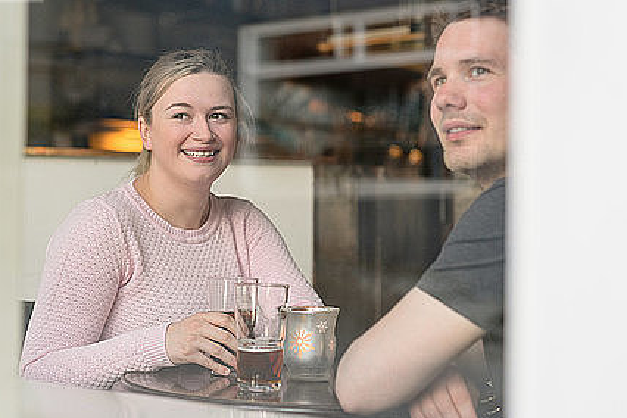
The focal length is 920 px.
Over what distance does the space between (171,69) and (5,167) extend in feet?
3.44

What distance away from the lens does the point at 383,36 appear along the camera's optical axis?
4.88 metres

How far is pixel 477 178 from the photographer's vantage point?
3.62 ft

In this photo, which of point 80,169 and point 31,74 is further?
point 80,169

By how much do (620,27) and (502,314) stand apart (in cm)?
28

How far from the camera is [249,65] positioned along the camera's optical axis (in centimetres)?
528

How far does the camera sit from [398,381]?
3.49 ft

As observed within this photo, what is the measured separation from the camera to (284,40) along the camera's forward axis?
17.0 feet

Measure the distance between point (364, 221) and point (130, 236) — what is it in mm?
2569

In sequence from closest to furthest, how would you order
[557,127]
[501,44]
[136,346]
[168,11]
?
[557,127], [501,44], [136,346], [168,11]

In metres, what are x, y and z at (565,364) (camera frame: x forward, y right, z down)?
(0.50, 0.13, 0.08)

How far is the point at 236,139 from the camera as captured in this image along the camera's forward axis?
73.3 inches

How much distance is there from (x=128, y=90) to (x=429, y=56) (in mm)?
855

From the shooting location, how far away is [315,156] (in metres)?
5.05

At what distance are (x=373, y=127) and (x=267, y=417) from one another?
14.0ft

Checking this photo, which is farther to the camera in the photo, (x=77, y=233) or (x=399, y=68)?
(x=399, y=68)

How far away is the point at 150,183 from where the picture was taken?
68.4 inches

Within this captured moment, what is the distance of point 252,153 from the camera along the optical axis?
8.08 feet

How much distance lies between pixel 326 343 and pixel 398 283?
1.76 m

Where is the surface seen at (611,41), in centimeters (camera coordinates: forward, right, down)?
(49, 16, -9)

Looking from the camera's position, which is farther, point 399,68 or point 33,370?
point 399,68

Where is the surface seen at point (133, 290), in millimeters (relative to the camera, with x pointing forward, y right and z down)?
(1639, -323, 147)

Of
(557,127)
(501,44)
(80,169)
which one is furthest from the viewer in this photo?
(80,169)
